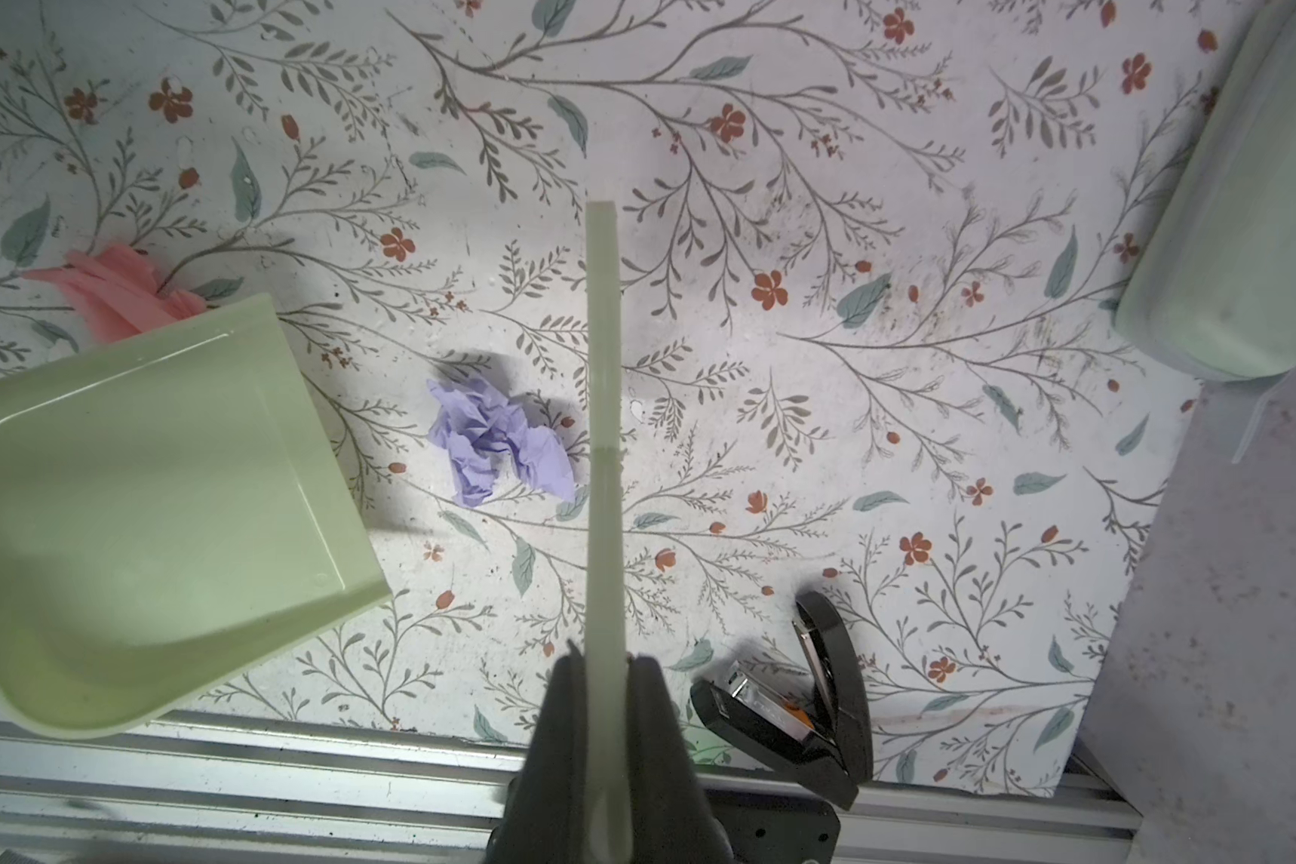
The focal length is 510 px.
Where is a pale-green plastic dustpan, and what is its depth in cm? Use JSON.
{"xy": [129, 538], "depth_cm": 19.5}
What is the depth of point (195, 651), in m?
0.204
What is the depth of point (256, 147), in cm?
22.3
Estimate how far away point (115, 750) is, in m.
0.263
